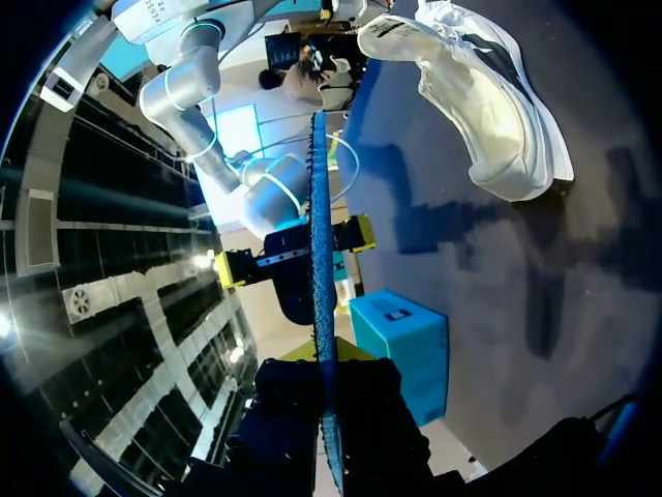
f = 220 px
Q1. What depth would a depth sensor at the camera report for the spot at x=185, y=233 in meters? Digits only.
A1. 4.93

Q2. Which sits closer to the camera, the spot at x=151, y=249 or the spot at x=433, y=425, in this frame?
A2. spot at x=433, y=425

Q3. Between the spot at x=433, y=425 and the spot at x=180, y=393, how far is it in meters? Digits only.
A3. 5.00

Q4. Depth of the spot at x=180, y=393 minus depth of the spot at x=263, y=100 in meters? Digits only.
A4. 1.24

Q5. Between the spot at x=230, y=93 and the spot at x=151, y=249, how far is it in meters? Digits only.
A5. 3.72

